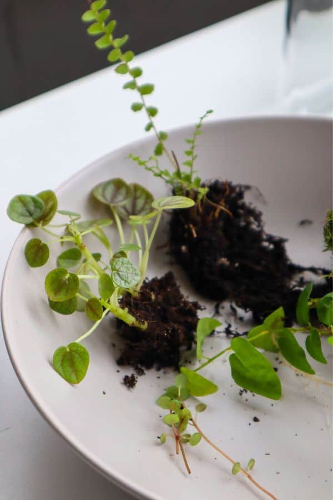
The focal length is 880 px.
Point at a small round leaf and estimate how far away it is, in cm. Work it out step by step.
Position in the image: (172, 203)
Opposite edges: (151, 204), (193, 201)
Size in pixels = sqrt((193 - 151)^2 + (204 - 201)^2) = 42 px
Real size: about 2.2 cm
Depth = focal length * real size / size in pixels = 880 * 2.2 / 42 = 46.1 cm
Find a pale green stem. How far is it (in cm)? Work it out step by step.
Position in the image: (147, 250)
Opposite edges: (137, 289), (160, 210)
Size in pixels = sqrt((160 - 137)^2 + (289 - 210)^2) = 82 px
Real size: about 4.6 cm
Depth = focal length * real size / size in pixels = 880 * 4.6 / 82 = 49.4 cm
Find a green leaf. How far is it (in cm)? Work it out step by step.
Position in the image: (253, 370)
Opposite edges: (231, 342), (277, 399)
Size in pixels = sqrt((277 - 231)^2 + (399 - 342)^2) = 73 px
Real size: about 3.8 cm
Depth = focal length * real size / size in pixels = 880 * 3.8 / 73 = 45.8 cm
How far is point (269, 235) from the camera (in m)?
0.549
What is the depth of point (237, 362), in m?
0.455
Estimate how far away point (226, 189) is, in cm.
53.6
